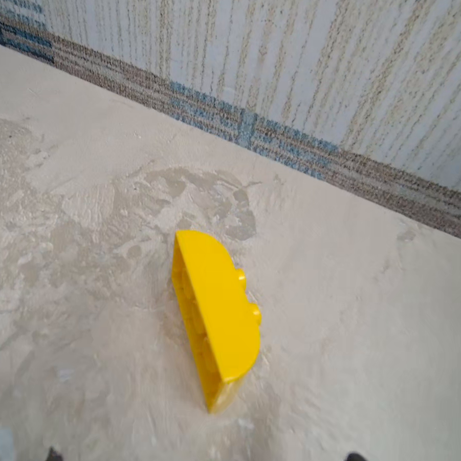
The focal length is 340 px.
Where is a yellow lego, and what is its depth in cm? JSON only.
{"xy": [225, 316], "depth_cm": 12.4}
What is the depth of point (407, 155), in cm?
25.9
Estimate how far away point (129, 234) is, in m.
0.182
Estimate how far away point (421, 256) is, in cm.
20.1
